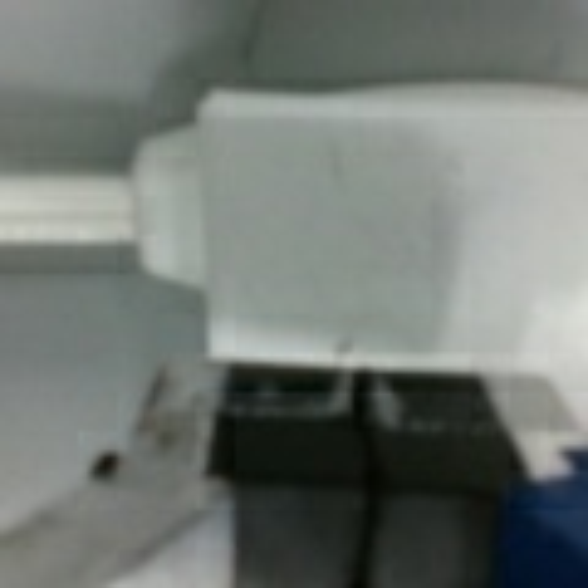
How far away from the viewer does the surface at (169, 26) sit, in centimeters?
7.5 cm
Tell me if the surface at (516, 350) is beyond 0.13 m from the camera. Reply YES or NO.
NO
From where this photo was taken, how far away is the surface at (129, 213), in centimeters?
7.6 cm
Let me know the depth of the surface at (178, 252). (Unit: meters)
0.076 m
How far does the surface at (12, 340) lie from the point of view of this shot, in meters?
0.094 m
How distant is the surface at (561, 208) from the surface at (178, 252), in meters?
0.037 m
